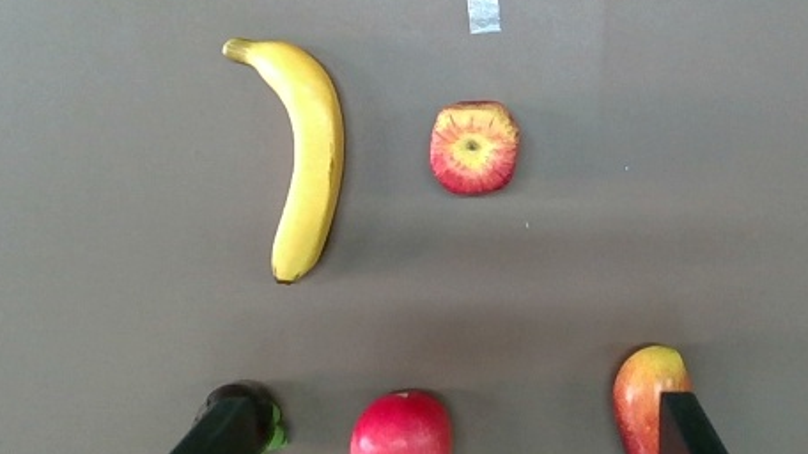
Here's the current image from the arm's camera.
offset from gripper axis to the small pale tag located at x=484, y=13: Left 1 cm / up 14 cm.
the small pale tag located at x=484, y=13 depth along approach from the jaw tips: 38 cm.
